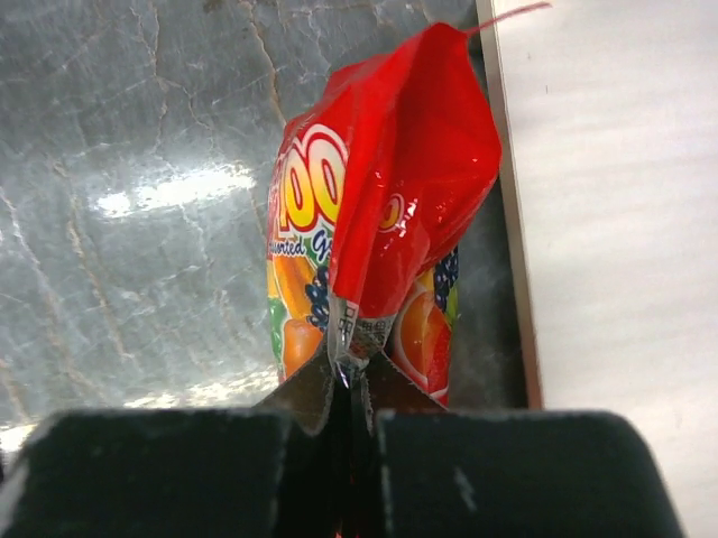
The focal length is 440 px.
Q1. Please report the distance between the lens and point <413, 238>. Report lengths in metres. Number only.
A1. 0.10

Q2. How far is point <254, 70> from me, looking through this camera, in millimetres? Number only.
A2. 223

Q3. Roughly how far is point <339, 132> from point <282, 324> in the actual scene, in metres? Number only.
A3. 0.08

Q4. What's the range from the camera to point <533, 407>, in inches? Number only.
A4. 7

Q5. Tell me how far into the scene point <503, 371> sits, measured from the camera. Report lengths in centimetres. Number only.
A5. 23

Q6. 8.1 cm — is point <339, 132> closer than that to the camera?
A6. no

